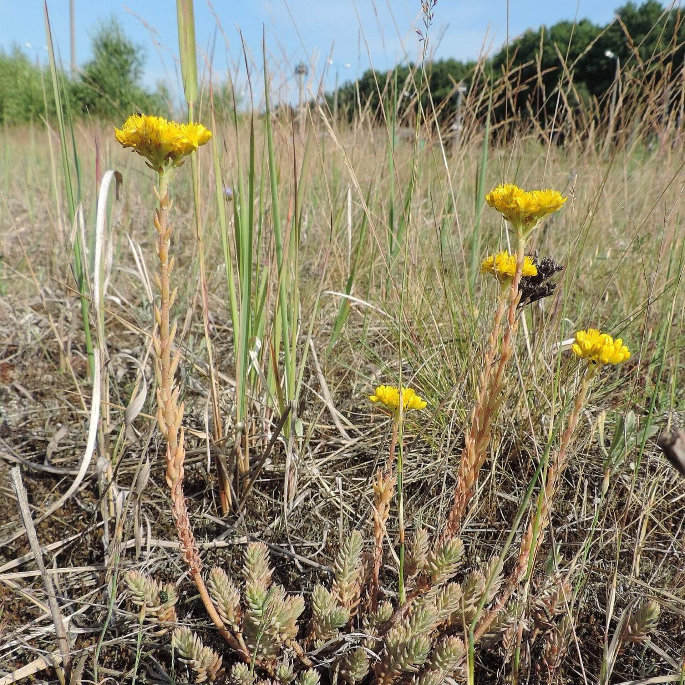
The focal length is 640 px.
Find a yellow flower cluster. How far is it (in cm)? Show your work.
Pixel: (161, 138)
Edges: (114, 134), (206, 142)
Size in the image = √((206 − 114)² + (142 − 134)²) = 92 px
Real size ≈ 3.2 cm
Distance from the camera = focal length × real size / size in the image = 640 × 3.2 / 92 = 22.3 cm
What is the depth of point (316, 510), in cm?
36.4
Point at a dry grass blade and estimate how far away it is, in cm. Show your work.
Pixel: (43, 573)
Edges: (14, 466), (64, 680)
Size in the image = √((64 − 14)² + (680 − 466)²) = 220 px
Real size ≈ 9.0 cm
Distance from the camera = focal length × real size / size in the image = 640 × 9.0 / 220 = 26.2 cm
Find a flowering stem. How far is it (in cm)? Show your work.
Pixel: (173, 407)
Edges: (160, 171), (242, 658)
Size in the image = √((242 − 160)² + (658 − 171)²) = 494 px
Real size ≈ 18.0 cm
Distance from the camera = focal length × real size / size in the image = 640 × 18.0 / 494 = 23.3 cm
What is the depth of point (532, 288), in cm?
28.3
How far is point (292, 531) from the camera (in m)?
0.361
